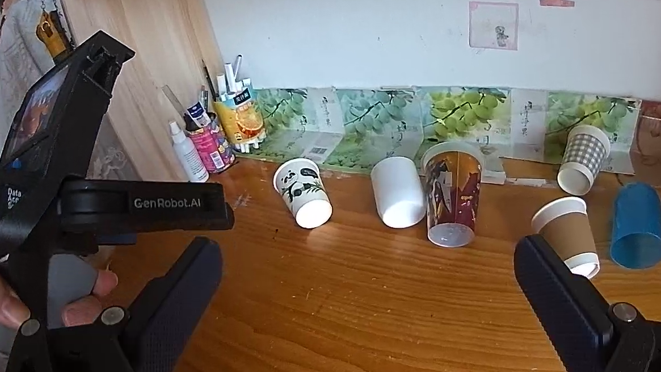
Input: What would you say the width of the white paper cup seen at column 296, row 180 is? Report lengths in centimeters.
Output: 6 centimeters
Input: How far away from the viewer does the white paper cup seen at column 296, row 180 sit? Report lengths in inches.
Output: 19 inches
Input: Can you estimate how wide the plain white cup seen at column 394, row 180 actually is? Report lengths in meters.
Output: 0.06 meters
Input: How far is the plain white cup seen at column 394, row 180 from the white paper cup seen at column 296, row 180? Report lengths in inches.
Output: 5 inches
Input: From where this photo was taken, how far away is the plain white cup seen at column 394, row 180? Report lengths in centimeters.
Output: 46 centimeters
